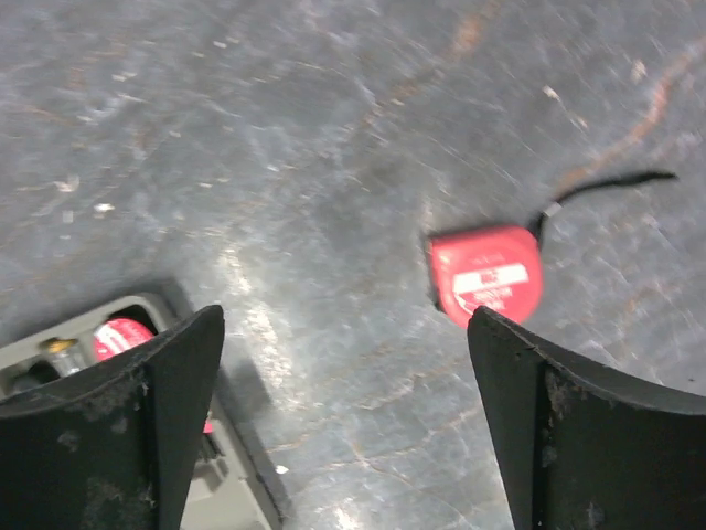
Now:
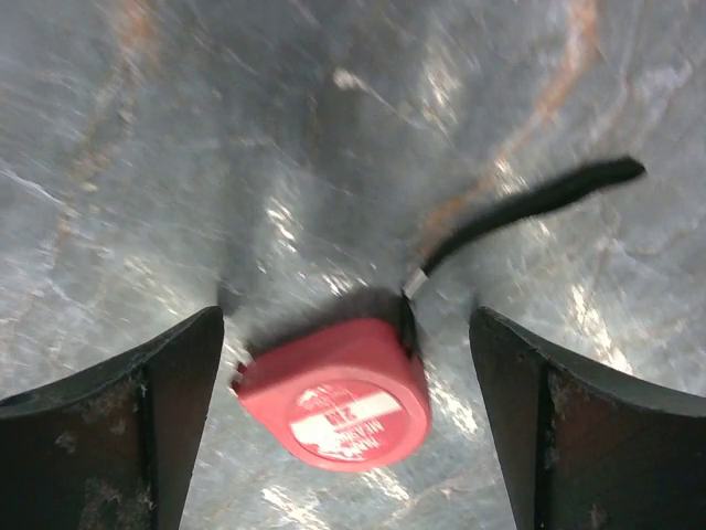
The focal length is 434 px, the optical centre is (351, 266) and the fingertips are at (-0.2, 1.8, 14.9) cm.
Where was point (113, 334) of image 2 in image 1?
[360, 193]
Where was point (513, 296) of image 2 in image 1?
[595, 239]
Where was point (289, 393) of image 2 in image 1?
[466, 251]
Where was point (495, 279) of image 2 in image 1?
[589, 224]
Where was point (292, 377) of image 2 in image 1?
[472, 240]
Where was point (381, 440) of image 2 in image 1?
[507, 303]
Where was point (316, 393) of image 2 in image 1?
[482, 255]
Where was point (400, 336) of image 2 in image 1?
[537, 237]
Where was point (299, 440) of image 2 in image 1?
[455, 289]
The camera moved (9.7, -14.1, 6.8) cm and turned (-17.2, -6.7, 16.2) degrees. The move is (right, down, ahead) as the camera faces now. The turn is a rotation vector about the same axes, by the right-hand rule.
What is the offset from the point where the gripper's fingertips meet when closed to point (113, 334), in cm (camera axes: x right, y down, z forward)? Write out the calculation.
Match in image 1: (360, 193)
Lens distortion: small
With the camera's turn undone = (360, 193) rotated by (17.2, 6.7, -16.2) degrees = (371, 41)
Disparity in y = 41 - 334 = -293 px
Pixels from centre = 41 - 266 = -225 px
Depth = (focal length * move down - pixels from centre * move ahead) / disparity = (434 * (-14.1) - (-225) * 6.8) / (-293) = (-6119.4 - (-1530)) / (-293) = -4589.4 / (-293) = 15.7 cm
Right of the camera = (x - centre x) * depth / focal length = (113 - 351) * 15.7 / 434 = -8.6 cm
Down from the camera = (y - centre y) * depth / focal length = (334 - 266) * 15.7 / 434 = 2.5 cm
Offset = (right, down, depth) - fingertips = (-8.6, 2.5, 15.7) - (-0.2, 1.8, 14.9) = (-8.4, 0.7, 0.8) cm
Between the fingers? no
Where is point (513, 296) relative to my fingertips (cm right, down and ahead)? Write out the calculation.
Match in image 1: (595, 239)
Lens distortion: small
With the camera's turn undone = (595, 239) rotated by (17.2, 6.7, -16.2) degrees = (654, 5)
Disparity in y = 5 - 296 = -291 px
Pixels from centre = 5 - 266 = -261 px
Depth = (focal length * move down - pixels from centre * move ahead) / disparity = (434 * (-14.1) - (-261) * 6.8) / (-291) = (-6119.4 - (-1774.8)) / (-291) = -4344.6 / (-291) = 14.9 cm
Right of the camera = (x - centre x) * depth / focal length = (513 - 351) * 14.9 / 434 = 5.6 cm
Down from the camera = (y - centre y) * depth / focal length = (296 - 266) * 14.9 / 434 = 1.0 cm
Offset = (right, down, depth) - fingertips = (5.6, 1.0, 14.9) - (-0.2, 1.8, 14.9) = (5.8, -0.8, 0.0) cm
Between the fingers? no
